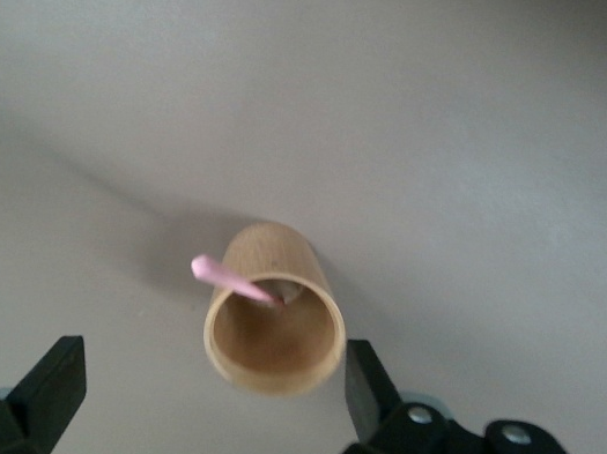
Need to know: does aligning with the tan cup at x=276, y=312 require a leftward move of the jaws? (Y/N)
N

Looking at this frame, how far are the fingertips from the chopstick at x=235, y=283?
3.5 in

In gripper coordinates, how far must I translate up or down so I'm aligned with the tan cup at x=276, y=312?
down by 2.6 in

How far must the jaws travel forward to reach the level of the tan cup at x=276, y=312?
7.7 in

